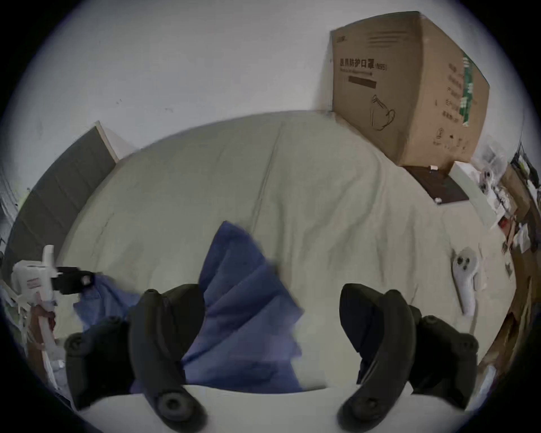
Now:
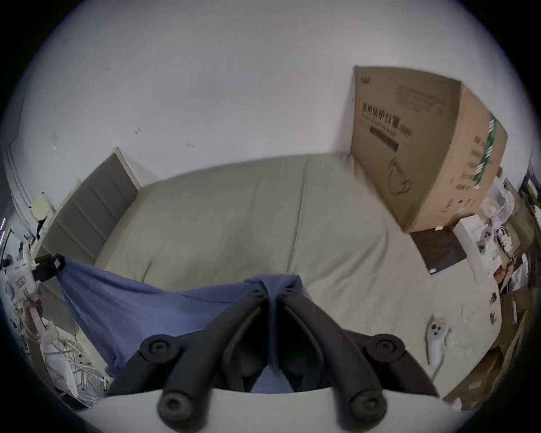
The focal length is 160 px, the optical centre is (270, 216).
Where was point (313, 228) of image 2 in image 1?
[292, 156]
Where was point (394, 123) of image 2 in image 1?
[370, 65]
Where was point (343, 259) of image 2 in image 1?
[330, 180]
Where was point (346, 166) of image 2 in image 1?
[327, 117]
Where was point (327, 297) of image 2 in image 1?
[314, 218]
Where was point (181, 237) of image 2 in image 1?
[148, 184]
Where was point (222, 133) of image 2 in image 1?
[200, 94]
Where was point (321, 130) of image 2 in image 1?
[300, 88]
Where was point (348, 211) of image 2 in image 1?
[330, 145]
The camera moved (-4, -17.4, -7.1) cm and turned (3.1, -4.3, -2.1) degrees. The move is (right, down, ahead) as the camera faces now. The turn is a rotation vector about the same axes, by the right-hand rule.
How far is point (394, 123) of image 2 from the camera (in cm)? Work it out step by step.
In image 1: (370, 65)
Lens distortion: too large to triangulate
Depth by eye: about 37.7 cm
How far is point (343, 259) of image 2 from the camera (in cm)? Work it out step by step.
In image 1: (330, 180)
Lens distortion: too large to triangulate
Depth by eye: about 40.0 cm
